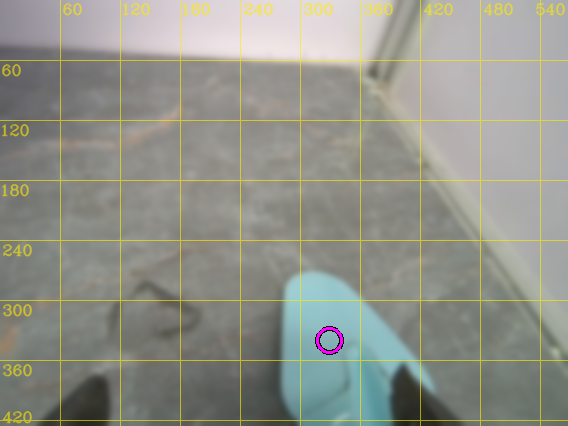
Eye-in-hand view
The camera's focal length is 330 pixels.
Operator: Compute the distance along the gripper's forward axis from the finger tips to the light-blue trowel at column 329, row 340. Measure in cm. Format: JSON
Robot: {"estimate_cm": 5.6}
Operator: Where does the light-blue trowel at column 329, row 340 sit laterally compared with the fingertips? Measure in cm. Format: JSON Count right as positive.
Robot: {"right_cm": 4.1}
